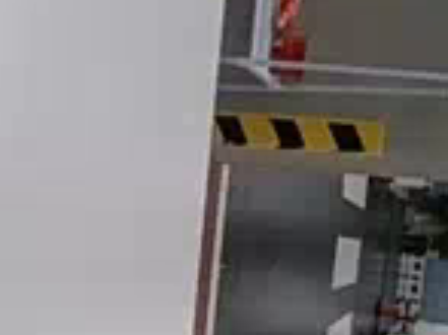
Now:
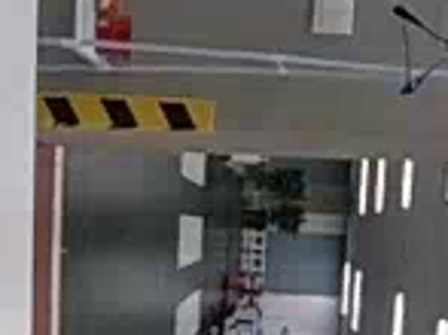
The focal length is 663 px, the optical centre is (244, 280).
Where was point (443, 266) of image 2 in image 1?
out of view
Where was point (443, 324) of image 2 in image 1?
out of view
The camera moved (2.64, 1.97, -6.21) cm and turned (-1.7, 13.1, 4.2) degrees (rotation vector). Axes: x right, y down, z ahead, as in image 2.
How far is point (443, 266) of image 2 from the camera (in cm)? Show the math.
In image 1: out of view, so can't triangulate
Depth by eye: about 678.2 cm
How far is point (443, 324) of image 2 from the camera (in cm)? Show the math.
In image 1: out of view, so can't triangulate
Depth by eye: about 658.6 cm
